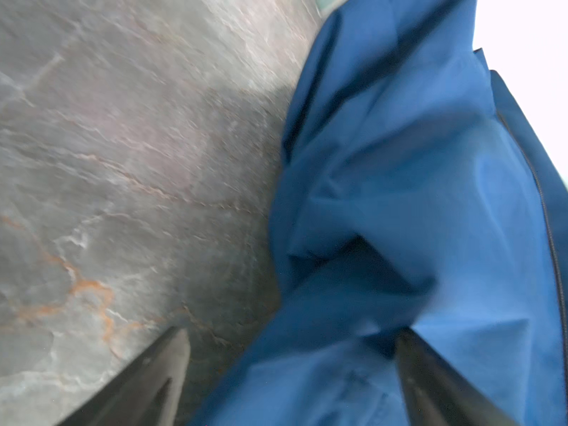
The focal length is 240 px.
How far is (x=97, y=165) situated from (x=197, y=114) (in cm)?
6.3

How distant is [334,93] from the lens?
14.0 centimetres

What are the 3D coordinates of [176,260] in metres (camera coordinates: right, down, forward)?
(-0.061, 0.025, 0.139)

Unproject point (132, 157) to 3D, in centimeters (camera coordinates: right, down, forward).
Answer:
(-7.8, -2.7, 12.5)

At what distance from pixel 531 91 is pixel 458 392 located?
375 mm

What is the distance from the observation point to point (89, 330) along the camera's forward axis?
0.110 metres

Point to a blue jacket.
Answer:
[425, 165]

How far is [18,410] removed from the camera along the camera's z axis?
0.095 m

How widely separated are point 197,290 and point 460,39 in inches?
7.77

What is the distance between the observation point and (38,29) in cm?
10.1

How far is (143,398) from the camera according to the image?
0.071m

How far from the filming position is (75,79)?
0.357 feet

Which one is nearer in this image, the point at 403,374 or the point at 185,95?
the point at 403,374

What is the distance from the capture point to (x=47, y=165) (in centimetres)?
10.2

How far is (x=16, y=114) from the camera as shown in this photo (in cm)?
9.6

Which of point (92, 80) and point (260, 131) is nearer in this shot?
point (92, 80)

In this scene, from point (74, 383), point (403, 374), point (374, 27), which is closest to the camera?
point (403, 374)

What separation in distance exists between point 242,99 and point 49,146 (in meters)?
0.115
